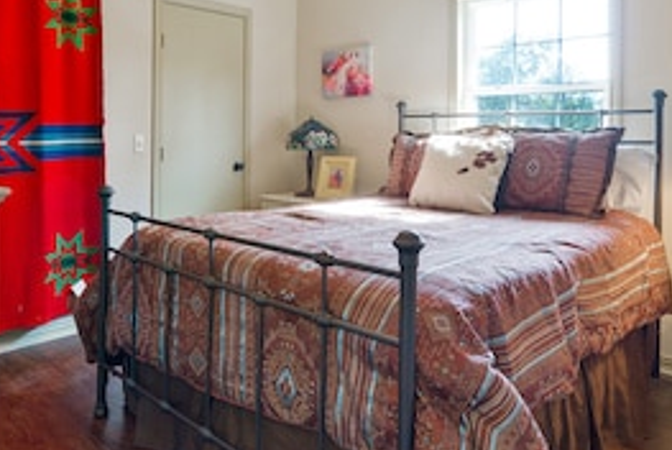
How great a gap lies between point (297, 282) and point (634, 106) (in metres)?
2.27

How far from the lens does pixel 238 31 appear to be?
401 cm

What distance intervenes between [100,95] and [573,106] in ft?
8.92

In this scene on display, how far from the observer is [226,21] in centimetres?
391

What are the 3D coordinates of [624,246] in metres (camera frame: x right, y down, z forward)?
(1.16, 0.05, 2.47)

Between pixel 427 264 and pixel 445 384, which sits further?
pixel 427 264

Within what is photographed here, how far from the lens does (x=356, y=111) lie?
4158 millimetres

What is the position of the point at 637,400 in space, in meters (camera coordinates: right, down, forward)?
(1.22, 0.67, 2.61)

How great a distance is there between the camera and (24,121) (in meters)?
2.88

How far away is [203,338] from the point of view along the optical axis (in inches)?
77.3

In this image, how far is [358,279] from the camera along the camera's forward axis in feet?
5.30

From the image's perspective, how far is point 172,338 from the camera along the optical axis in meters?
2.06

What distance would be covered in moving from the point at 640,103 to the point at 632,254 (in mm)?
958

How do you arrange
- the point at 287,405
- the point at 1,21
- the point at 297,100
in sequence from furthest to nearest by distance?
1. the point at 297,100
2. the point at 1,21
3. the point at 287,405

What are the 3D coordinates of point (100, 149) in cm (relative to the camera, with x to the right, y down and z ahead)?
(-139, -46, 322)

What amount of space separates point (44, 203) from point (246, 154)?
1.59 metres

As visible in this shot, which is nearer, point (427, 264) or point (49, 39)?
point (427, 264)

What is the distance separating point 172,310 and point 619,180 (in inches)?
89.1

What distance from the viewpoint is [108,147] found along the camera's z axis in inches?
132

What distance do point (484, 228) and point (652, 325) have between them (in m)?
1.11

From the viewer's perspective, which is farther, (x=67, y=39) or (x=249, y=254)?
(x=67, y=39)

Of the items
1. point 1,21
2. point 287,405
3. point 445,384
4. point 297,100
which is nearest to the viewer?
point 445,384

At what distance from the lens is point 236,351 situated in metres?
1.85
